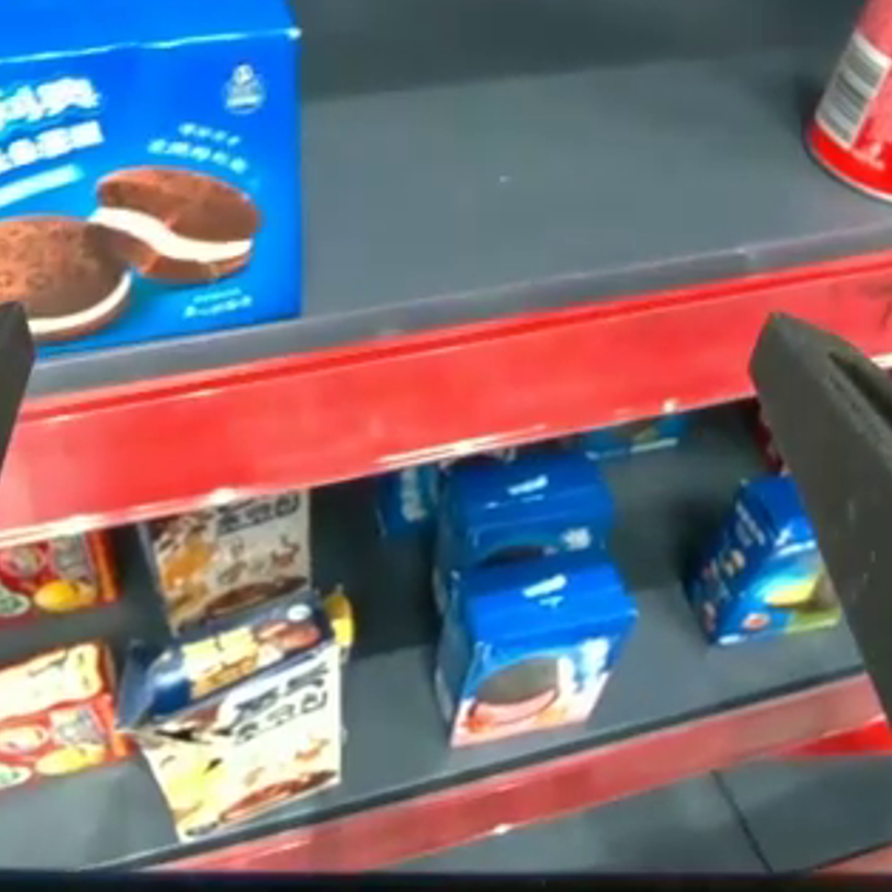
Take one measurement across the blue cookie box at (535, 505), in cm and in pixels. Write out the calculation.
Physical size ≈ 10.2 cm
Edge pixels: (438, 540), (602, 483)
Size in pixels = √((602 − 438)² + (540 − 483)²) = 174 px
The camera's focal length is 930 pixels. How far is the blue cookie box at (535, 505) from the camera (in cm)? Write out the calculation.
Depth = focal length × physical size ÷ size in pixels = 930 × 10.2 ÷ 174 = 54.5 cm
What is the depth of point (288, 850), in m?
0.544
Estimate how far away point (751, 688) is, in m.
0.600
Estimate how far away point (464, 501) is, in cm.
54.1
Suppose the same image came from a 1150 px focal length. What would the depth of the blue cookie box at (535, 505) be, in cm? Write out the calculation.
Depth = focal length × physical size ÷ size in pixels = 1150 × 10.2 ÷ 174 = 67.4 cm
